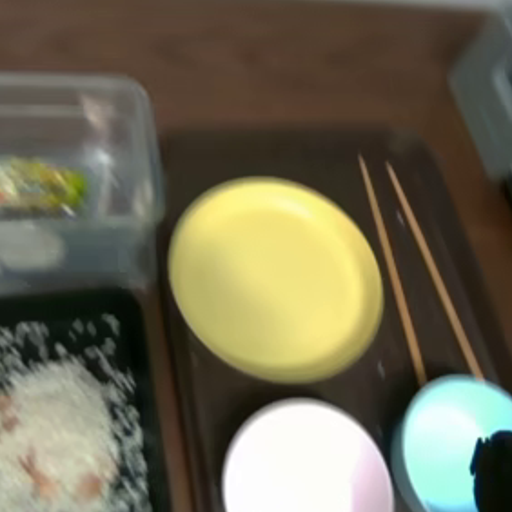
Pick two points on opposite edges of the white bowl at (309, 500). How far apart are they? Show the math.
Actual size ≈ 11.9 cm
Opposite edges: (224, 492), (393, 492)
Size in the image = 393 − 224 = 169 px
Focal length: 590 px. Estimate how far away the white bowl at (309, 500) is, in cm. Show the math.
Depth = focal length × actual size / size in the image = 590 × 11.9 / 169 = 41.5 cm
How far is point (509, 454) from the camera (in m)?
0.084
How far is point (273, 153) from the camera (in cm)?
58.0
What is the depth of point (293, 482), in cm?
42.8
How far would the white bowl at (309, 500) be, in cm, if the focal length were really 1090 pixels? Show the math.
Depth = focal length × actual size / size in the image = 1090 × 11.9 / 169 = 76.8 cm
